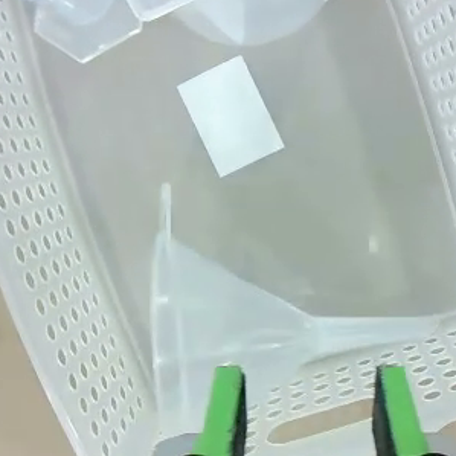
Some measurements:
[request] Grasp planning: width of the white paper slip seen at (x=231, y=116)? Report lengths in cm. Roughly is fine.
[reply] The physical width of the white paper slip seen at (x=231, y=116) comes out to 4 centimeters.
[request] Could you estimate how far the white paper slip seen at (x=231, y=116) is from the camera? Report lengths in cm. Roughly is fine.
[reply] Relative to the camera, the white paper slip seen at (x=231, y=116) sits at a depth of 27 centimeters.
